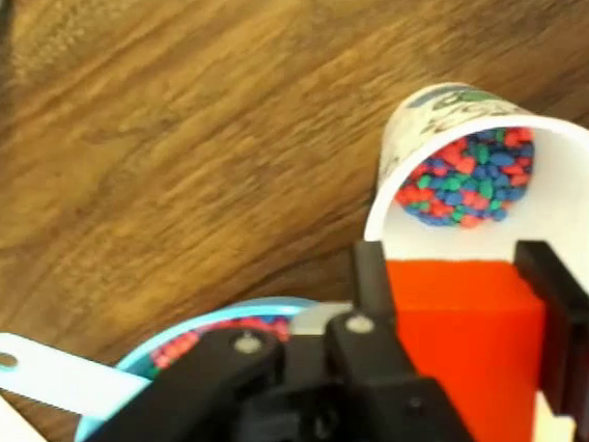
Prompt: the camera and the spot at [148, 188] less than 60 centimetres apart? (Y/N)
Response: Y

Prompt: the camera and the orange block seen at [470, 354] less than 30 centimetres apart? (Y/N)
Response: Y

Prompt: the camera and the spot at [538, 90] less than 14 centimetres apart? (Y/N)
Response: N

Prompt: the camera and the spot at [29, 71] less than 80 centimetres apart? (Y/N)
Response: Y

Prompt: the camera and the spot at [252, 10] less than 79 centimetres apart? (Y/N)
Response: Y

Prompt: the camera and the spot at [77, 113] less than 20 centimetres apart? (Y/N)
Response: N

